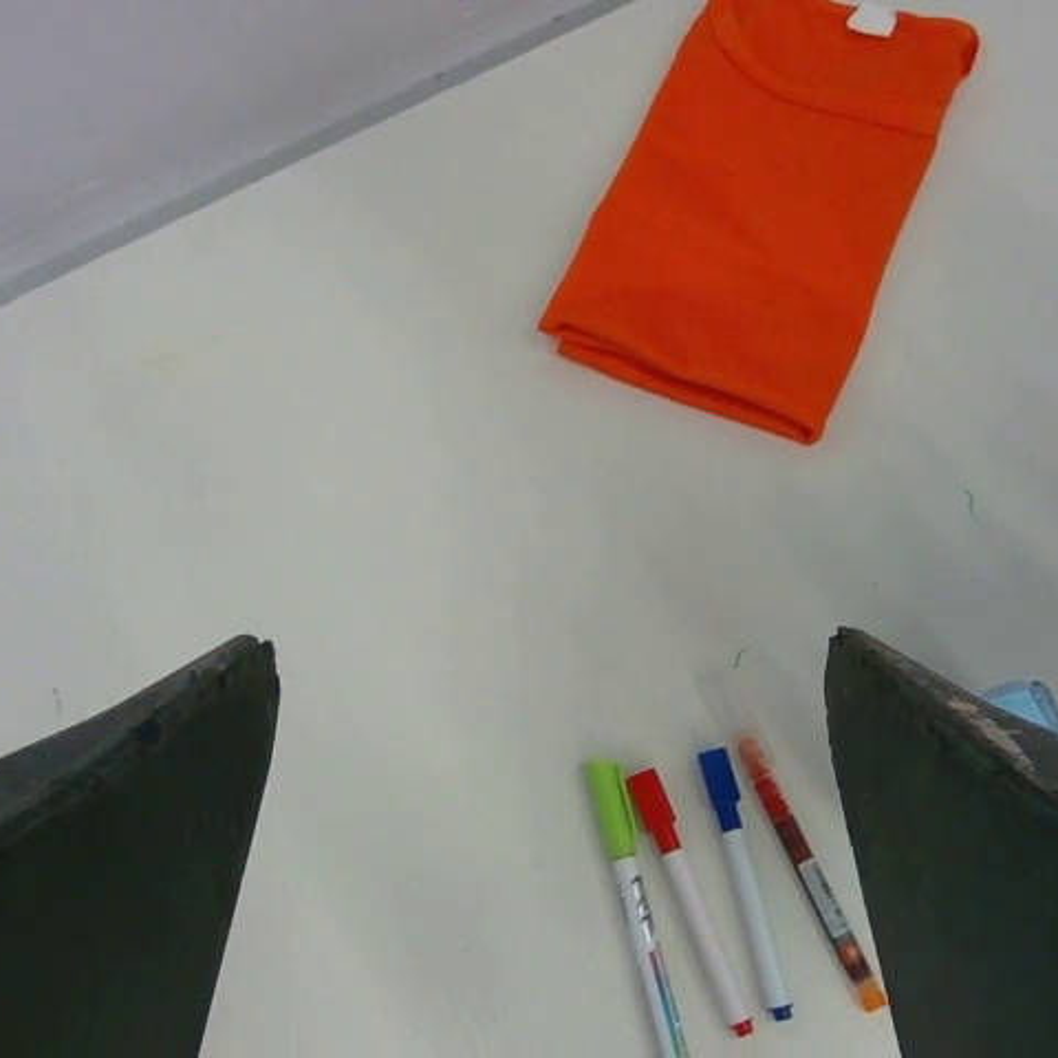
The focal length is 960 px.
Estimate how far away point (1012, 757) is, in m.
0.093
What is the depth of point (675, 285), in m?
0.487
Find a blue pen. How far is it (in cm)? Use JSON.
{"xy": [719, 770], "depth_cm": 39.1}
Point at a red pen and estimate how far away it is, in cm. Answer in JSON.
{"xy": [810, 869], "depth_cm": 37.7}
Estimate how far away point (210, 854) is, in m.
0.119
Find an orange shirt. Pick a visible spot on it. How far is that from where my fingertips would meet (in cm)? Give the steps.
Where the fingertips would meet: pixel (549, 651), depth ≈ 14.9 cm
Orange shirt: pixel (719, 287), depth ≈ 48.7 cm
Ahead = object depth - fingertip depth = 48.7 - 14.9 = 33.8 cm
Right of the fingertips ≈ 8.3 cm
Down from the fingertips ≈ -14.4 cm
Distance = sqrt(ahead^2 + right^2 + down^2) = sqrt(33.8^2 + 8.3^2 + (-14.4)^2) = 37.7 cm
